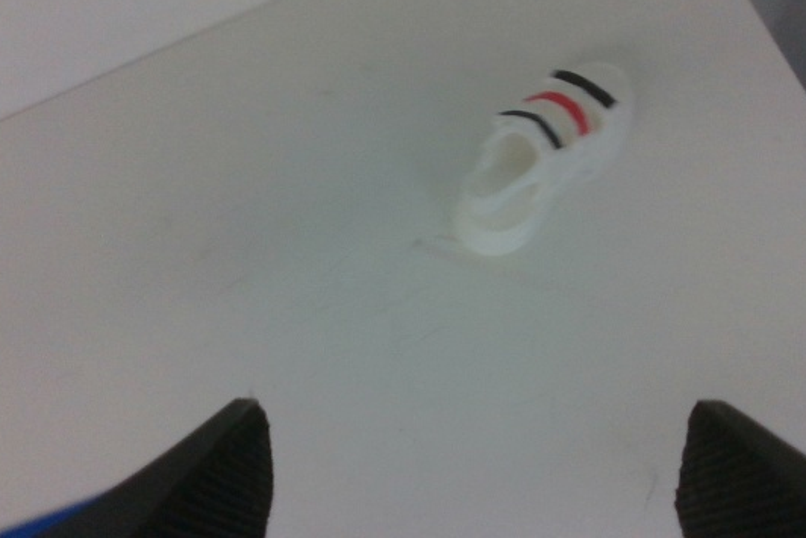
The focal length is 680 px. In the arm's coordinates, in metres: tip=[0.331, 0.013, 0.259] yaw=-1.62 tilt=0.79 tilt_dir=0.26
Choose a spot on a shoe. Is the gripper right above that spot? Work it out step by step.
Shoe: pixel (546, 153)
Where the gripper would land: (599, 514)
Error right in the picture ≈ -0.008 m
Error up in the picture ≈ 0.169 m
Picture right, in the arm's axes = (cos(yaw), sin(yaw)) = (cos(-1.62), sin(-1.62)) = (-0.049, -0.999)
Picture up, in the arm's axes = (-sin(yaw), cos(yaw)) = (0.999, -0.049)
Move = error right × picture right + error up × picture up = -0.008 × (-0.049, -0.999) + 0.169 × (0.999, -0.049) = (0.169, 0.000) m
Goal = tip + move = (0.331, 0.013) + (0.169, 0.000) = (0.500, 0.013) m
Distance to move = √(0.169² + 0.000²) = 0.169 m
Lined up (within 0.02 m)? 0.169 ≥ 0.02, so no
